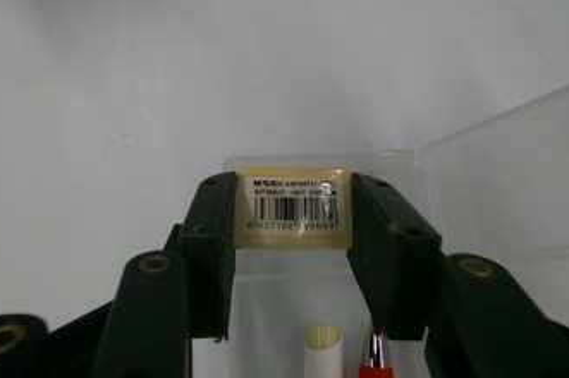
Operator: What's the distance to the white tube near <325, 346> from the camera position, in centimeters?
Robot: 13cm
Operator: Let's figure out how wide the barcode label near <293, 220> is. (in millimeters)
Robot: 13mm
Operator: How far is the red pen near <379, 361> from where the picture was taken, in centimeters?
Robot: 13cm
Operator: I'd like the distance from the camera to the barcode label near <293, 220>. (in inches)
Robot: 3in
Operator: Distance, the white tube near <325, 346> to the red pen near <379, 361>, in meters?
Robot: 0.02m
